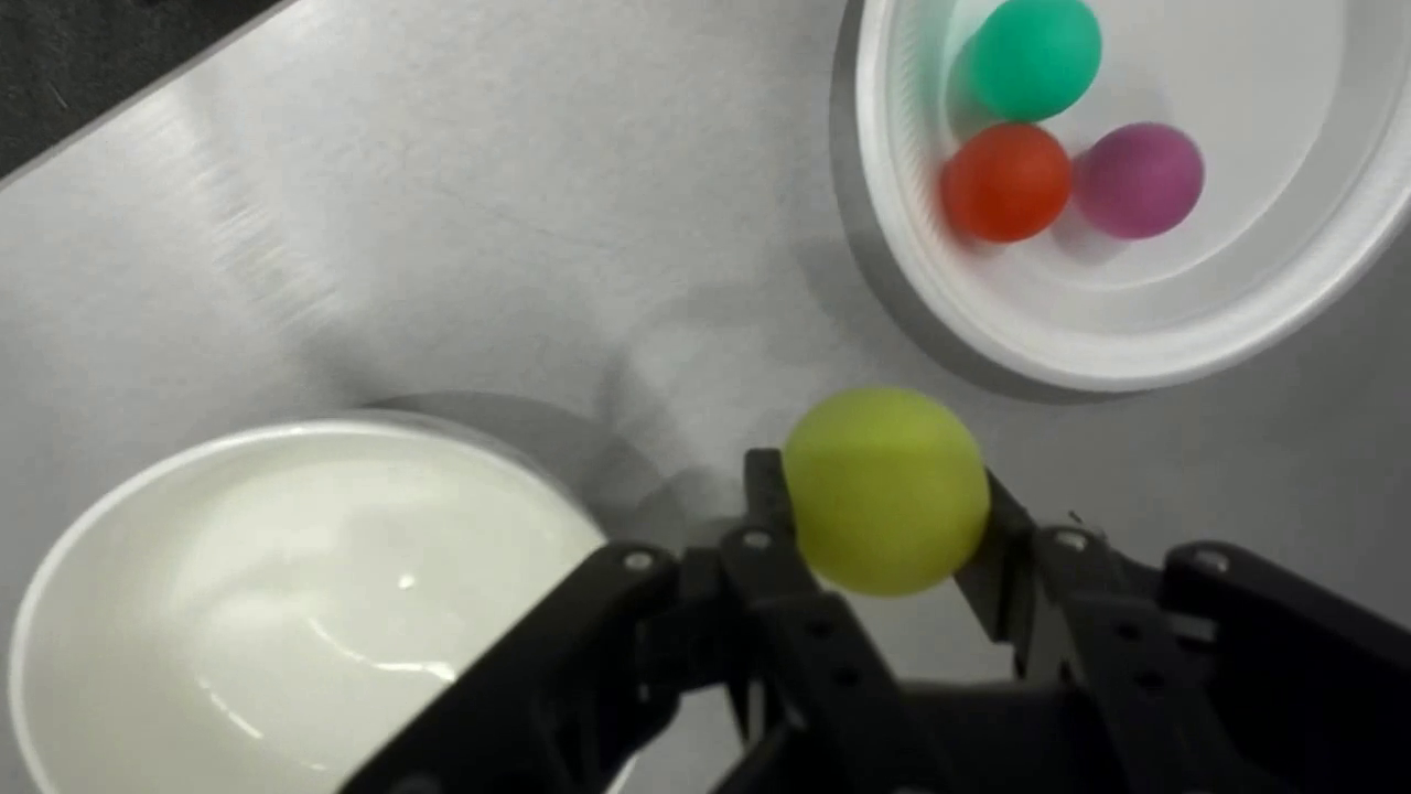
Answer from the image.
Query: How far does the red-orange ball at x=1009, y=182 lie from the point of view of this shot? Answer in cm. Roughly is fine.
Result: 25 centimeters, roughly.
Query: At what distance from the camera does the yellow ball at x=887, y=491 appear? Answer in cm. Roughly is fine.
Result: 15 centimeters or so.
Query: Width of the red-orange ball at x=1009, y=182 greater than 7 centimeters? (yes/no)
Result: No.
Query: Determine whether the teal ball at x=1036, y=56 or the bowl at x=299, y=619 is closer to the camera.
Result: The teal ball is in front.
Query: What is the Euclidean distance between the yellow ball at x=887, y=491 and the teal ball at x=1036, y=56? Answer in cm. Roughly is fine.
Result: Roughly 17 centimeters in a straight line.
